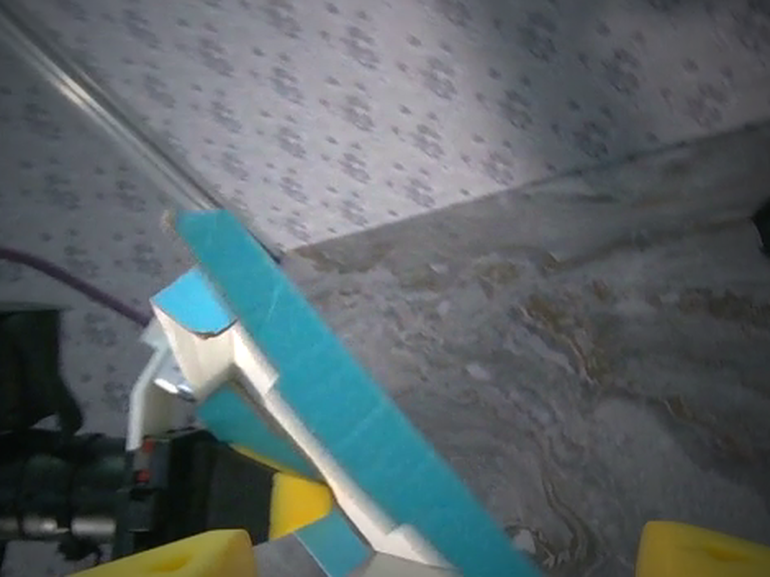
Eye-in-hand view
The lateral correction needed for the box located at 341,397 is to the left.
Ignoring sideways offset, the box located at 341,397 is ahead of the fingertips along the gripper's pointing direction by 2.0 inches.
